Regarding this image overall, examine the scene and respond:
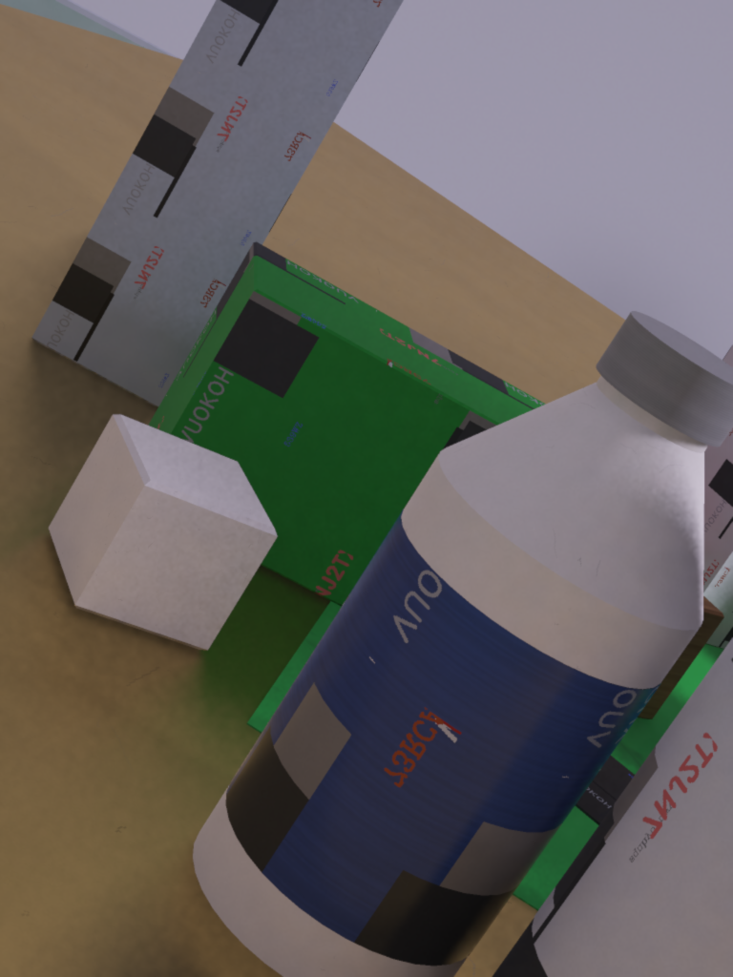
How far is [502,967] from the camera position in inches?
14.51

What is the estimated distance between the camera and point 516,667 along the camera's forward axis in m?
0.354

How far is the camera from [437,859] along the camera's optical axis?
36.8 centimetres

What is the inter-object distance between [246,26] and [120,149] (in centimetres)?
41.6

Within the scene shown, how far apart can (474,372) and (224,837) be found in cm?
25.5

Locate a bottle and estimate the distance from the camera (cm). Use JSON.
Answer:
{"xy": [476, 675], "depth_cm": 35.6}

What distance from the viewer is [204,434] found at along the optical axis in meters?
0.556

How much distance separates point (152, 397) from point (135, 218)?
0.065m

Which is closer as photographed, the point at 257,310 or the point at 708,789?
the point at 708,789

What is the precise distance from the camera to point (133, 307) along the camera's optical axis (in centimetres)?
64.1

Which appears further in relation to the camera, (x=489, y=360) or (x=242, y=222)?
(x=489, y=360)

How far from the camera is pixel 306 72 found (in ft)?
2.020

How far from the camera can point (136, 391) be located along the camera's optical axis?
0.652 metres

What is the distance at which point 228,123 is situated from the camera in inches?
24.44

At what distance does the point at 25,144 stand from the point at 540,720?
2.022 ft

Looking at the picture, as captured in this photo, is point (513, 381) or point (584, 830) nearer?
point (584, 830)

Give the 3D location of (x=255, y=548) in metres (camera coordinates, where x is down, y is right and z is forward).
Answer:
(0.016, -0.030, 0.483)

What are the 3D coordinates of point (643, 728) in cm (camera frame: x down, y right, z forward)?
(8.4, 9.7, 63.7)
